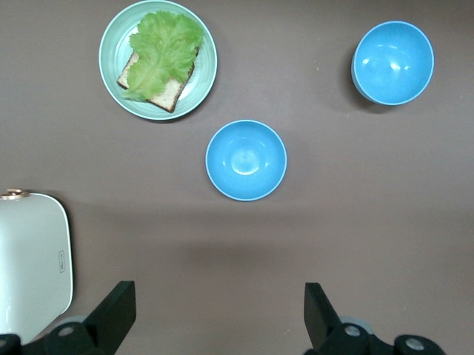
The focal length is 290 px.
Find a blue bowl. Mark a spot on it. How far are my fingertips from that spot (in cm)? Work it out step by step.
Where the fingertips would meet: pixel (221, 289), depth: about 16.4 cm
Blue bowl: pixel (394, 57), depth: about 50.9 cm
Ahead = object depth - fingertip depth = 50.9 - 16.4 = 34.5 cm
Right of the fingertips: about 28.7 cm
Down from the fingertips: about -28.3 cm
Distance = sqrt(ahead^2 + right^2 + down^2) = sqrt(34.5^2 + 28.7^2 + (-28.3)^2) = 53.1 cm
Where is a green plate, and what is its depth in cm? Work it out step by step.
Location: (115, 51)
Opposite edges: (98, 60), (216, 60)
Apparent size = 216 - 98 = 118 px
True size: about 20.0 cm
Depth = focal length * true size / apparent size = 290 * 20.0 / 118 = 49.2 cm
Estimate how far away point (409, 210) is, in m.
0.55
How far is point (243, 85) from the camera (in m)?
0.52
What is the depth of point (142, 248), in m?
0.54
